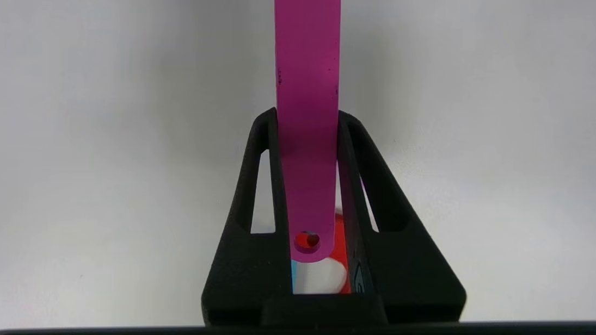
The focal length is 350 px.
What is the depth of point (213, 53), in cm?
15.0
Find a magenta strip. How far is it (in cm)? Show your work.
Position in the image: (307, 53)
Opposite edges: (277, 102), (337, 102)
Apparent span = 337 - 277 = 60 px
True span ~ 1.9 cm
Distance = focal length * true span / apparent span = 350 * 1.9 / 60 = 11.1 cm
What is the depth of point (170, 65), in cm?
15.0
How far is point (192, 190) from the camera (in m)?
0.165
